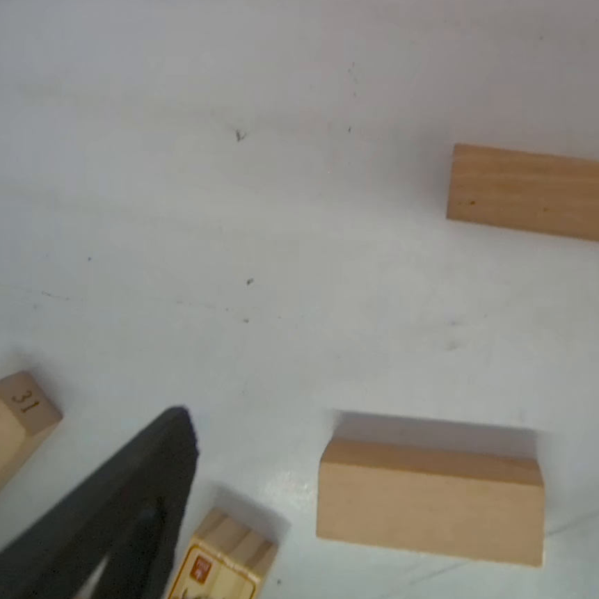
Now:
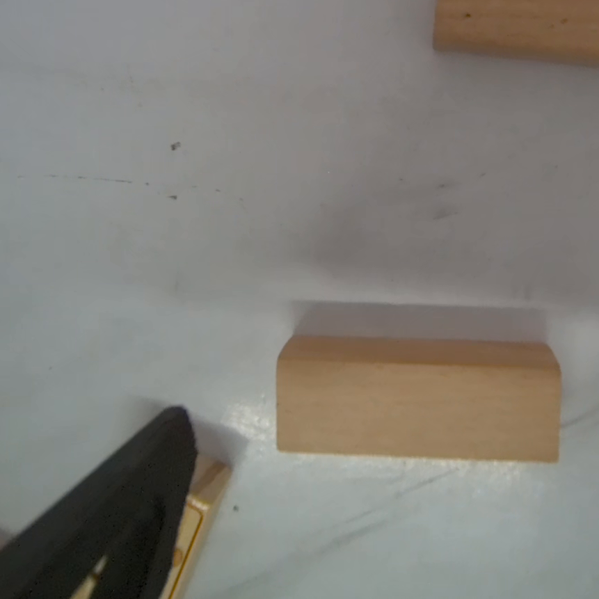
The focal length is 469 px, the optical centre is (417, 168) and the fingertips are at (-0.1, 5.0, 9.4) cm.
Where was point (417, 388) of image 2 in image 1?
[428, 494]
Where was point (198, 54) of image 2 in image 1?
[270, 213]
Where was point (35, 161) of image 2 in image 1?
[145, 287]
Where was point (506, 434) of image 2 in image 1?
[500, 539]
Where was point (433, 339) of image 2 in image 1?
[443, 448]
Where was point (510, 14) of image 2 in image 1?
[504, 204]
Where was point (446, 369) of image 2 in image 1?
[451, 480]
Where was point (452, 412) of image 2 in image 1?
[455, 517]
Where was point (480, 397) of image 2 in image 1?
[477, 505]
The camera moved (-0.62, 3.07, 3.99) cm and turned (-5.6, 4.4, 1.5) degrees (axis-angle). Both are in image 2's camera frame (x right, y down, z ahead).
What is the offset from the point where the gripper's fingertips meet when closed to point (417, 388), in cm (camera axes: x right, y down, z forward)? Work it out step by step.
In image 1: (428, 494)
Lens distortion: small, but non-square pixels can throw off triangulation
Depth by eye ≈ 12.4 cm
Right of the camera ≈ 0.0 cm
Down from the camera ≈ 5.5 cm
Offset = (right, down, depth) − fingertips = (0.0, 5.5, 12.4) − (-0.1, 5.0, 9.4) = (0.1, 0.5, 3.0) cm
Between the fingers? no
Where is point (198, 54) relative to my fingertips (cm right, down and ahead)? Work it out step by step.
In image 1: (270, 213)
Lens distortion: small, but non-square pixels can throw off triangulation
Depth by eye ≈ 13.4 cm
Right of the camera ≈ -6.2 cm
Down from the camera ≈ -3.0 cm
Offset = (right, down, depth) − fingertips = (-6.2, -3.0, 13.4) − (-0.1, 5.0, 9.4) = (-6.1, -8.0, 4.0) cm
Between the fingers? no
